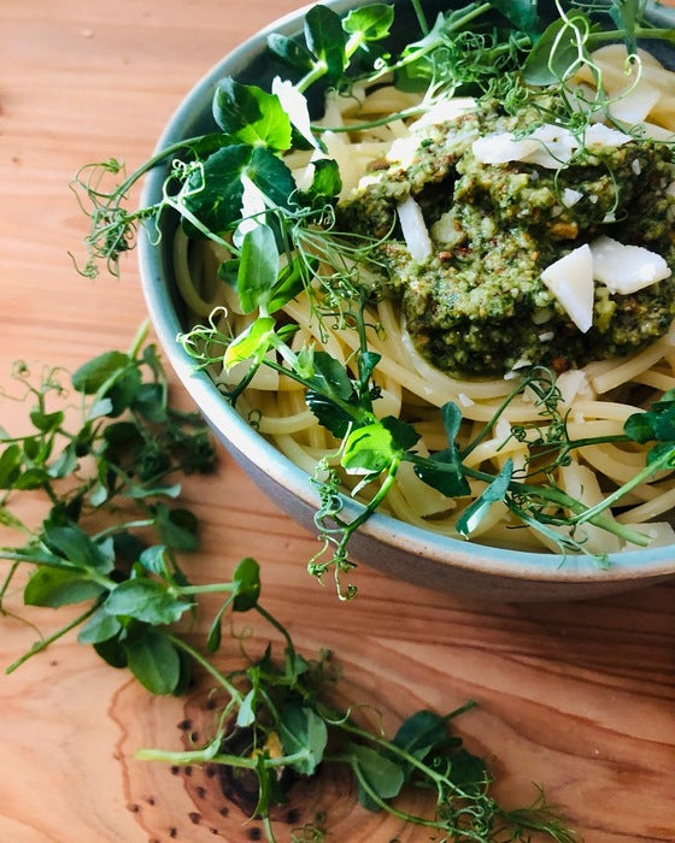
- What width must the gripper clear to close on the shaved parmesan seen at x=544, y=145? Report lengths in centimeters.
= 1
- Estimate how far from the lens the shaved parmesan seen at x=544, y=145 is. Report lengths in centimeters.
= 32
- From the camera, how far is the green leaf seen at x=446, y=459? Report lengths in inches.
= 12
